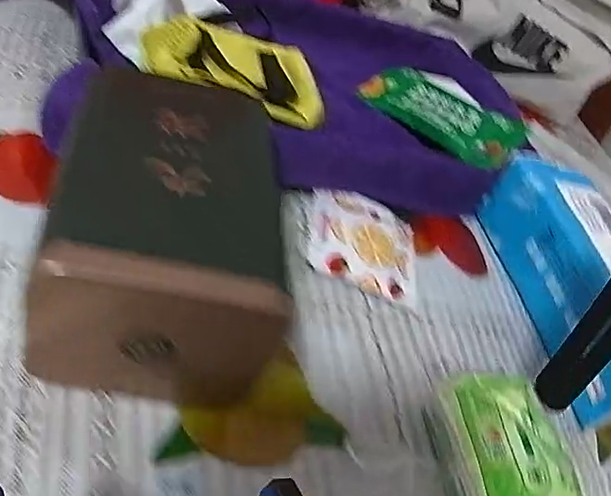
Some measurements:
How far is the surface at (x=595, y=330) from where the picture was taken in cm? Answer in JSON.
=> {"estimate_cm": 22.9}
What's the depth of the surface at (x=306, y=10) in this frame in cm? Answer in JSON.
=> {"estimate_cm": 45.1}
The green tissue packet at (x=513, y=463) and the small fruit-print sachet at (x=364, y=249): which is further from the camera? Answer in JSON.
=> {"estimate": "small fruit-print sachet"}
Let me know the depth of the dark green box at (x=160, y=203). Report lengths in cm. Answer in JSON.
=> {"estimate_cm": 17.4}
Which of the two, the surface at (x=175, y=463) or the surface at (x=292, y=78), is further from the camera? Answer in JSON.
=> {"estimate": "surface at (x=292, y=78)"}
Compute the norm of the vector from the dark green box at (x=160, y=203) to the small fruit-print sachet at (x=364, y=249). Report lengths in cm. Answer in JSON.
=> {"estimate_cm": 14.6}
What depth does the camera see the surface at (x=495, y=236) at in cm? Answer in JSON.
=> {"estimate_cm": 35.9}
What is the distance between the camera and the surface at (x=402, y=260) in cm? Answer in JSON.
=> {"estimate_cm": 30.8}
